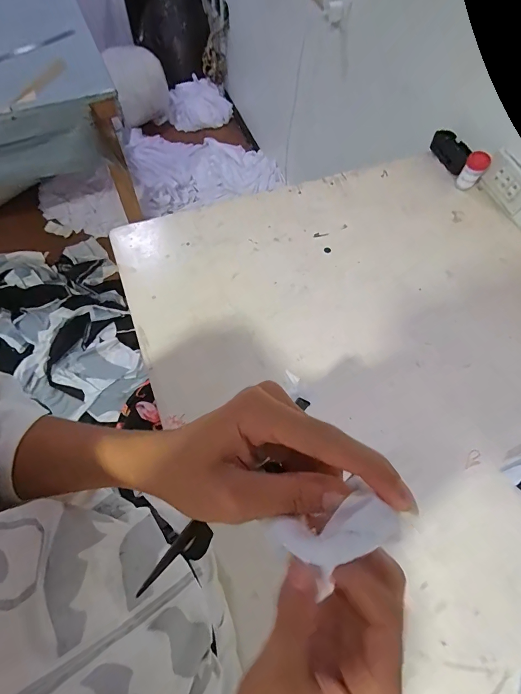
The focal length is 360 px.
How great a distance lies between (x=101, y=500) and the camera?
0.353m

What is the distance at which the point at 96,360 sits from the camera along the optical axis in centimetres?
138.4

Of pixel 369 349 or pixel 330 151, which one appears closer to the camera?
pixel 369 349

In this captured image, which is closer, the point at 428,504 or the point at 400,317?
the point at 428,504

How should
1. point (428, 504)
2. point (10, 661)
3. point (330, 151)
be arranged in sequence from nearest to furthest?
point (10, 661) → point (428, 504) → point (330, 151)

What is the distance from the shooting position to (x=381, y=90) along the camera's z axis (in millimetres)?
1627

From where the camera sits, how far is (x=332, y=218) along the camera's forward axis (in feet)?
2.504

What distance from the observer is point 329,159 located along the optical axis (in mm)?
1698

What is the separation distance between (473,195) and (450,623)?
84.3cm

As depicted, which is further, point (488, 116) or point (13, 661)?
point (488, 116)

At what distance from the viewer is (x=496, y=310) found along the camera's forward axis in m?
0.681

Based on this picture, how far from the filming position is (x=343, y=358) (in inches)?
24.16

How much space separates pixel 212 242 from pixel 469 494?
1.985 feet

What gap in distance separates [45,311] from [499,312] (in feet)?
4.985

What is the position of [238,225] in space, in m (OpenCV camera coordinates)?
(-0.045, -0.246, 0.728)

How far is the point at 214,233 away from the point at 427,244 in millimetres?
444

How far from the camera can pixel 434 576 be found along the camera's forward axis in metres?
0.476

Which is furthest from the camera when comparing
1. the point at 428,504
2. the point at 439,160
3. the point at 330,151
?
the point at 330,151

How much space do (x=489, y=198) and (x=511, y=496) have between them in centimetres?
67.0

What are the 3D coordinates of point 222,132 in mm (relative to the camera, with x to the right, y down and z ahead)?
(-249, -1430, 2392)

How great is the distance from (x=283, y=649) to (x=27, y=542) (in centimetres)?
16.9

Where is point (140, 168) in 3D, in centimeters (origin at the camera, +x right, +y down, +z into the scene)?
(-56.6, -84.4, 169.9)

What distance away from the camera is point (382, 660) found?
0.532 feet
